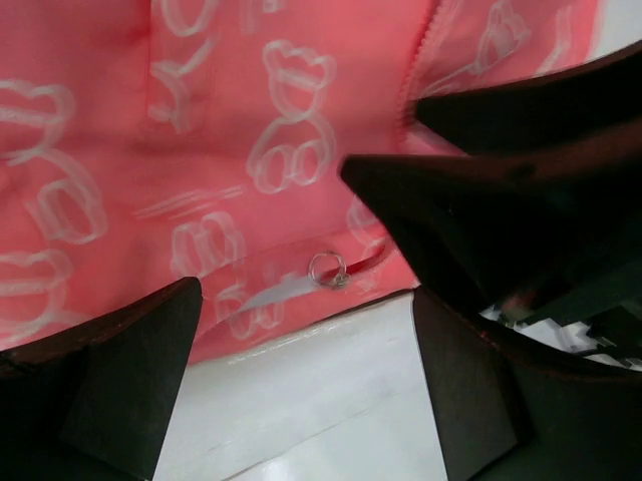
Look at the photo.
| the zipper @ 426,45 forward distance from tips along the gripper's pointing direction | 0.11 m |
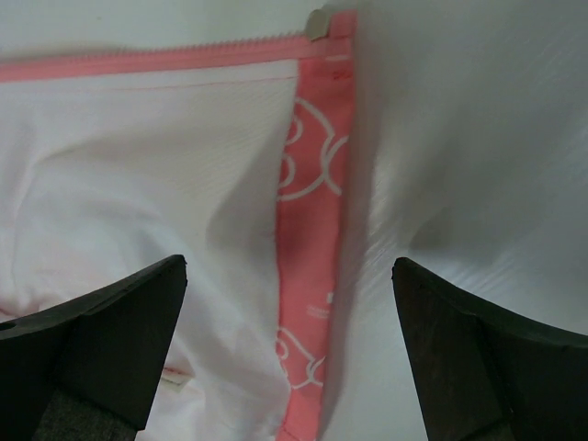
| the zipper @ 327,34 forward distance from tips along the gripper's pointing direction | 0.05 m |
